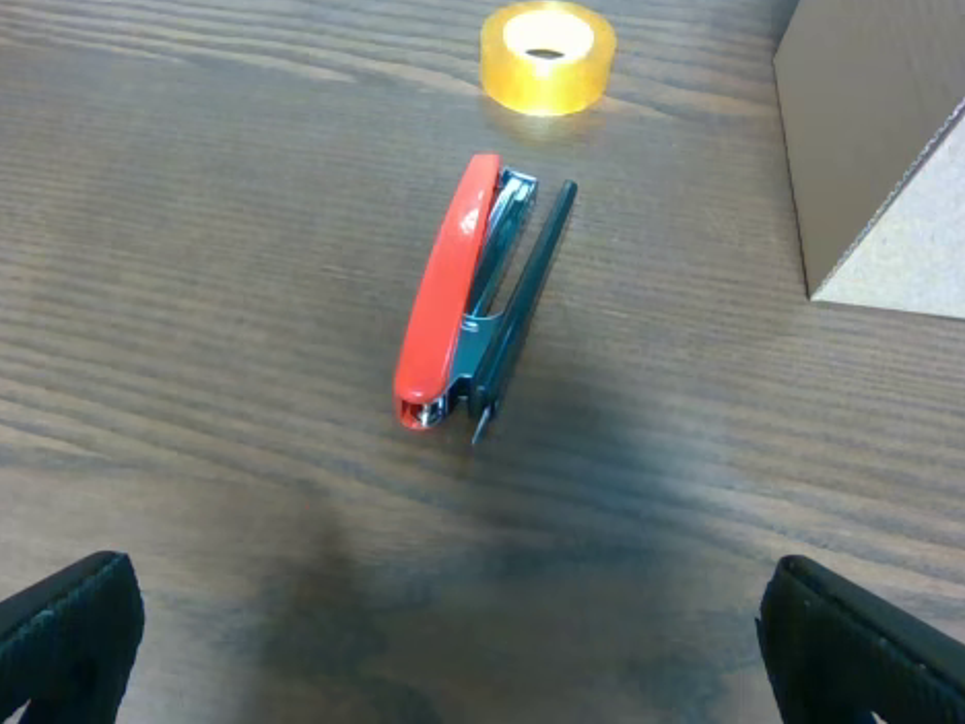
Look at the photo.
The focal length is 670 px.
Relative to the yellow tape roll, does the gripper go toward or away from it when sliding slightly right in the camera's view?
=> toward
Suppose a haze effect is added that grows stronger toward the top of the picture; which of the yellow tape roll or the red stapler looks hazier?
=> the yellow tape roll
